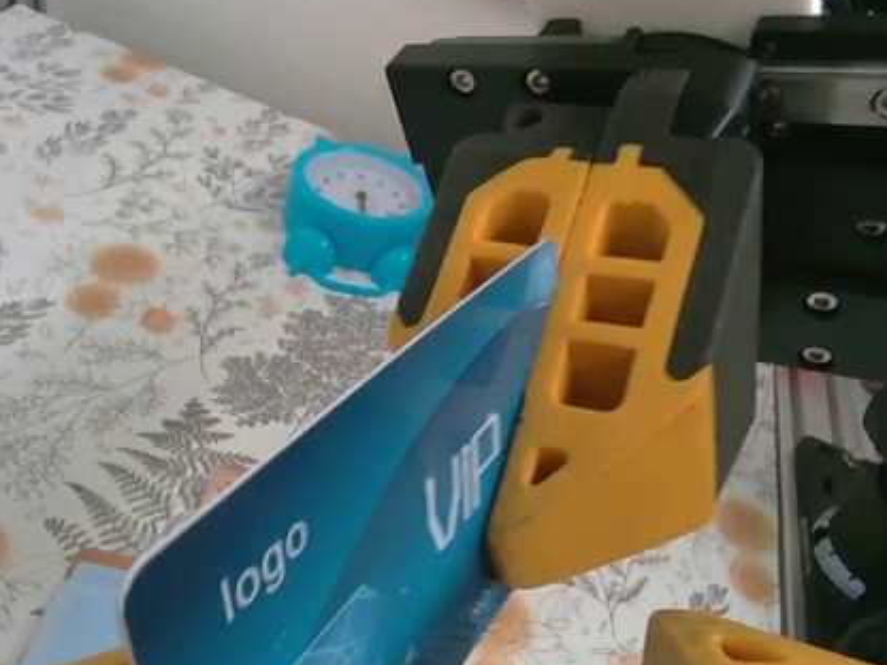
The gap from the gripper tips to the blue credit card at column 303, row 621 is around 1.0 inches.
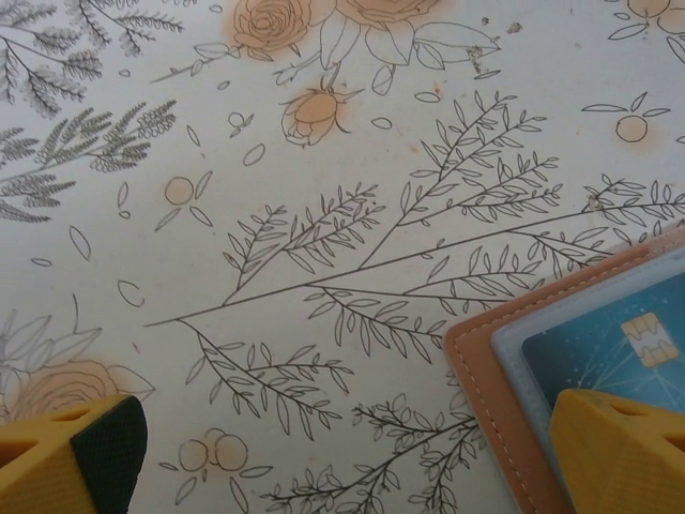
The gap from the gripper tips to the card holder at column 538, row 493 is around 2.0 inches.
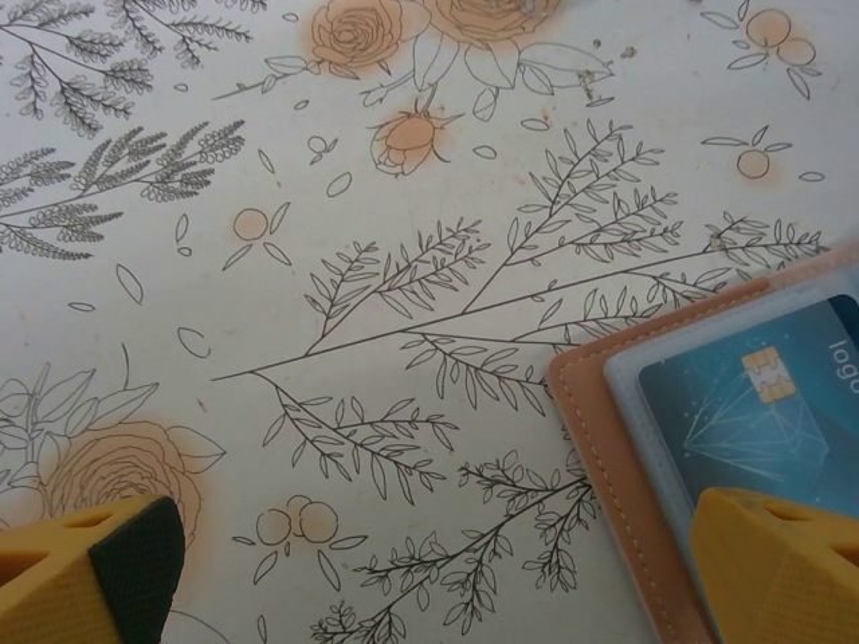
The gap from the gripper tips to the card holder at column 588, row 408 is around 2.0 inches.
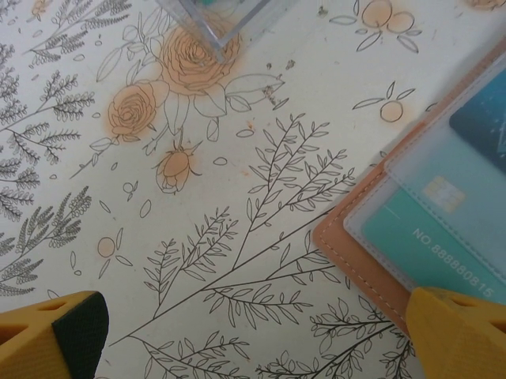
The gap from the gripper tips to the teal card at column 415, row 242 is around 2.2 inches.
